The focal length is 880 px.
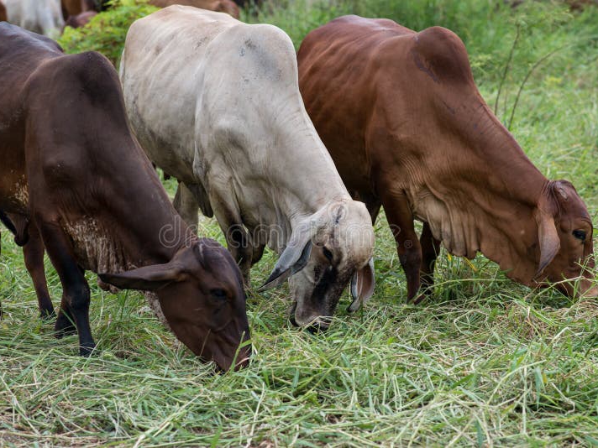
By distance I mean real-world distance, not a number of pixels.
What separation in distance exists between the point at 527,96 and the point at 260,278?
5.02 metres

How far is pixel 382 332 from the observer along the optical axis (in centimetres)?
429

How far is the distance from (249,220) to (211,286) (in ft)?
4.30

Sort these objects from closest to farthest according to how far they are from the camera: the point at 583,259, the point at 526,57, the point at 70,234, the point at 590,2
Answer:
1. the point at 70,234
2. the point at 583,259
3. the point at 526,57
4. the point at 590,2

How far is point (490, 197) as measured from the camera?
4.66m

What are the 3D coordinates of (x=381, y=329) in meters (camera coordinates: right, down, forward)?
(0.41, 0.52, 4.35)

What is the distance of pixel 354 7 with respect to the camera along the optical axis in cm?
1033

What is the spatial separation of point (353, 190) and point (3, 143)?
2.17 m

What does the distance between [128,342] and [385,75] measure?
201cm

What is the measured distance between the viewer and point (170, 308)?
3662 millimetres

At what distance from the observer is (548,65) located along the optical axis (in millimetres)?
10390

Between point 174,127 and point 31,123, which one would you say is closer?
point 31,123

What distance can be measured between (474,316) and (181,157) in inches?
76.9

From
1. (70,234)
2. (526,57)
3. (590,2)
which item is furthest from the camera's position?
(590,2)

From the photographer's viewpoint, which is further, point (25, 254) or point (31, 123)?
point (25, 254)

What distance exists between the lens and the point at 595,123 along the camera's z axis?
8247 mm

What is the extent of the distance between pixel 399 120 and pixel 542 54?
20.0ft

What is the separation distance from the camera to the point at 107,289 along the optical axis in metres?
4.13

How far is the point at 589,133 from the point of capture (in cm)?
813

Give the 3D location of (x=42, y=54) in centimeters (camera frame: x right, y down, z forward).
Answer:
(-134, -89, 455)

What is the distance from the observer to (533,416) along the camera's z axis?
11.5ft

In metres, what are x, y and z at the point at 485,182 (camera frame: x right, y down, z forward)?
(0.98, -0.22, 4.63)

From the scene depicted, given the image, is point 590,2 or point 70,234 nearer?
point 70,234
